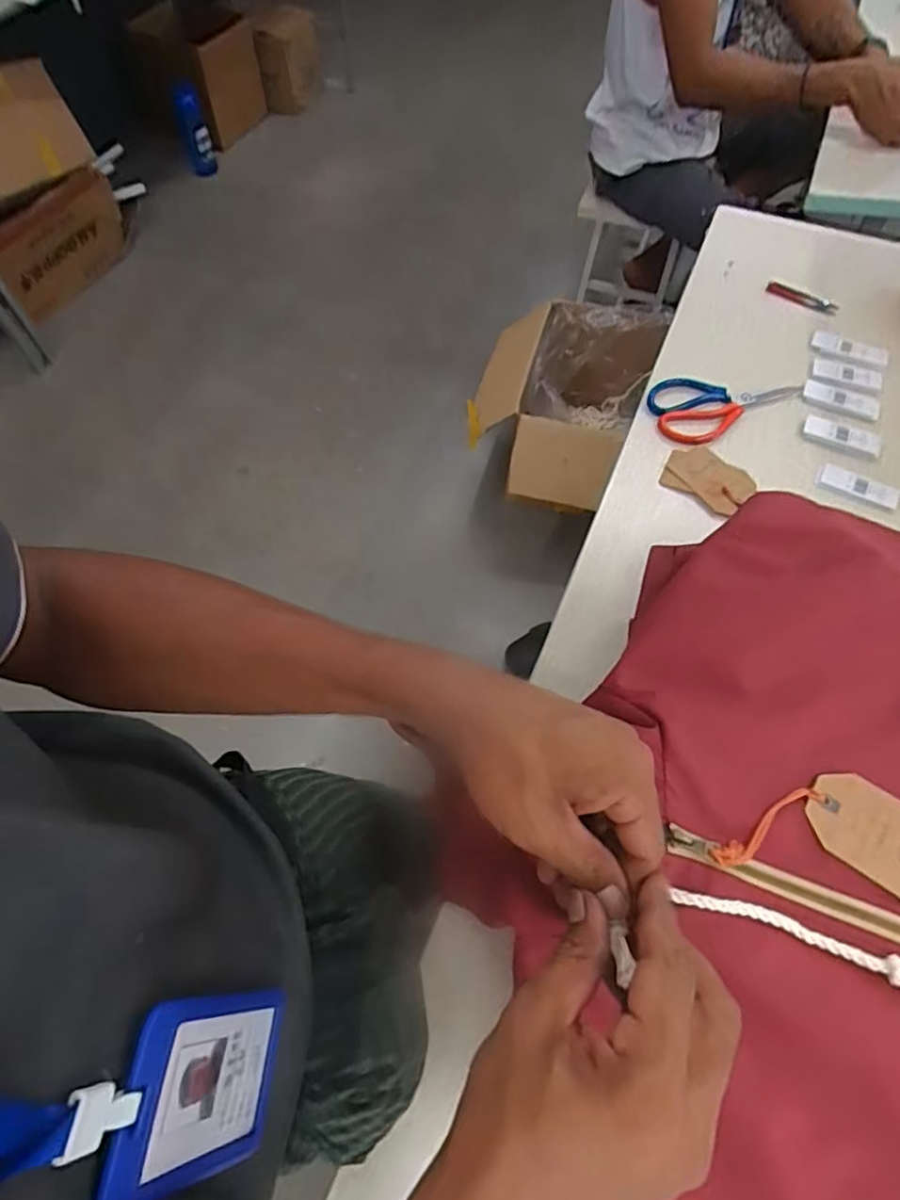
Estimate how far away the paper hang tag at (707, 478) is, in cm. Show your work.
Opposite edges: (669, 455), (749, 499)
Real size ≈ 10.4 cm
Size in the image = sqrt((749 - 669)^2 + (499 - 455)^2) = 91 px
Focal length ≈ 610 px
Depth = focal length * real size / size in the image = 610 * 10.4 / 91 = 69.7 cm
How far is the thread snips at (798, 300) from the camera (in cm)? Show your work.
Opposite edges: (767, 284), (837, 311)
Real size ≈ 10.3 cm
Size in the image = sqrt((837 - 767)^2 + (311 - 284)^2) = 75 px
Depth = focal length * real size / size in the image = 610 * 10.3 / 75 = 83.8 cm
